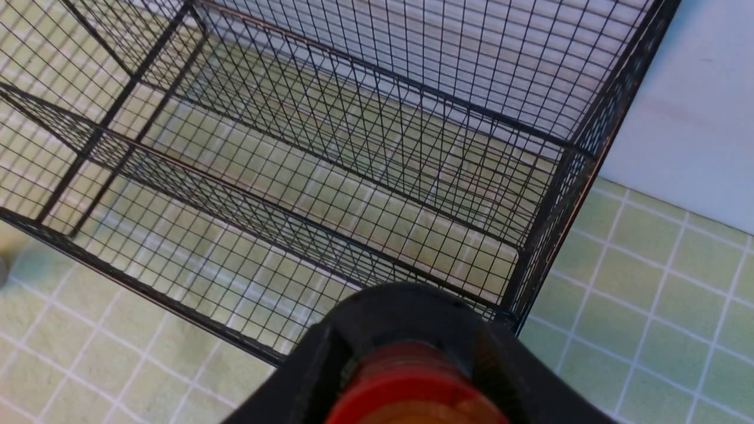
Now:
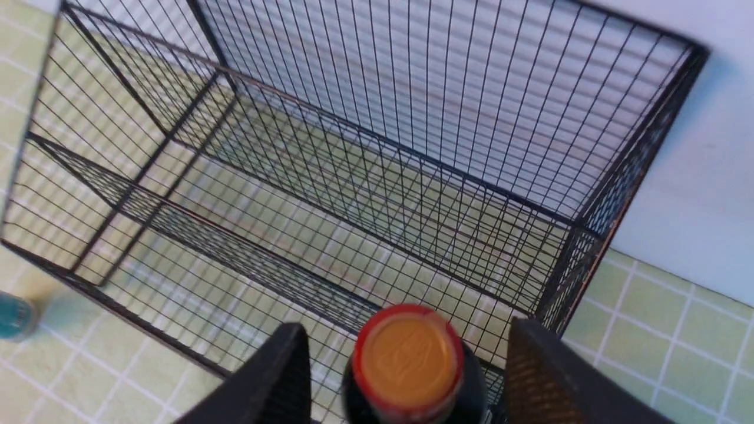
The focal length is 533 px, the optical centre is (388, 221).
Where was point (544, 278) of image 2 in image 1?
[534, 208]
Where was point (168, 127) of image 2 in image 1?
[133, 67]
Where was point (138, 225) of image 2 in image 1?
[107, 171]
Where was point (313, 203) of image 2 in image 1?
[290, 142]
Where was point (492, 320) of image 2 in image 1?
[480, 255]
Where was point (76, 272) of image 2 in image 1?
[43, 222]
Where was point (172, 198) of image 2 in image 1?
[141, 141]
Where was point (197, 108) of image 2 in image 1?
[163, 48]
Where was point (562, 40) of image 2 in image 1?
out of view
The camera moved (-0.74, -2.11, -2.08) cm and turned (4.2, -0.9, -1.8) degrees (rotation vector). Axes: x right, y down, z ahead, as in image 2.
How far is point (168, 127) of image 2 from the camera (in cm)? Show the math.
In image 1: (133, 67)
Lens distortion: small
With the camera's turn undone = (133, 67) rotated by (-4.2, 0.9, 1.8) degrees = (152, 102)
Disparity in y = 102 - 127 = -25 px
Pixels from centre = 102 - 221 = -119 px
Depth = (focal length * move down - pixels from centre * move ahead) / disparity = (533 * (-2.11) - (-119) * (-2.08)) / (-25) = (-1124.63 - 247.52) / (-25) = -1372.15 / (-25) = 54.9 cm
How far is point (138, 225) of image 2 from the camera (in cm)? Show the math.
In image 1: (107, 171)
Lens distortion: small
With the camera's turn undone = (107, 171) rotated by (-4.2, 0.9, 1.8) degrees = (120, 202)
Disparity in y = 202 - 225 = -23 px
Pixels from centre = 202 - 221 = -19 px
Depth = (focal length * move down - pixels from centre * move ahead) / disparity = (533 * (-2.11) - (-19) * (-2.08)) / (-23) = (-1124.63 - 39.52) / (-23) = -1164.15 / (-23) = 50.6 cm
